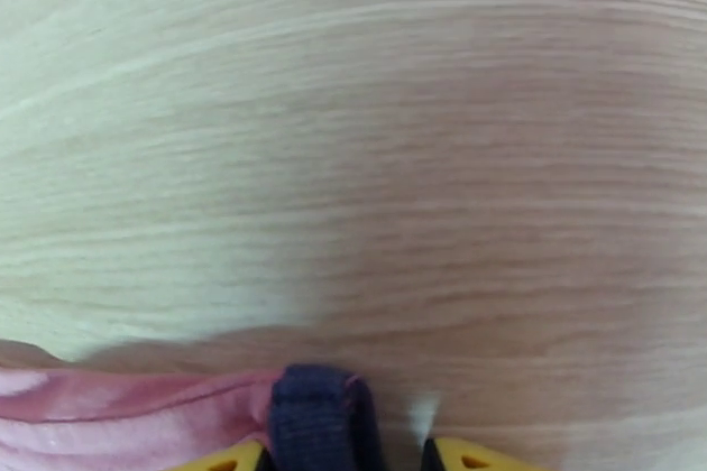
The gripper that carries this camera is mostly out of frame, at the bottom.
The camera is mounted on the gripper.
> From the tips of the fingers, how far forward along the approach axis is the fabric at pixel (14, 446)? Measure in centimeters. Just the number.
2.8
> What is the Euclidean distance from the gripper fingertips to the navy strap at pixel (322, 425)? Measure in centimeters. Just the number.
1.3
> vertical offset of the fabric at pixel (14, 446) from the tool axis in the gripper's own frame? Measure in centimeters.
6.6 down
> Could you work out how far sideways the hand has to go to line up with the fabric at pixel (14, 446)? Measure in centimeters.
14.3 left
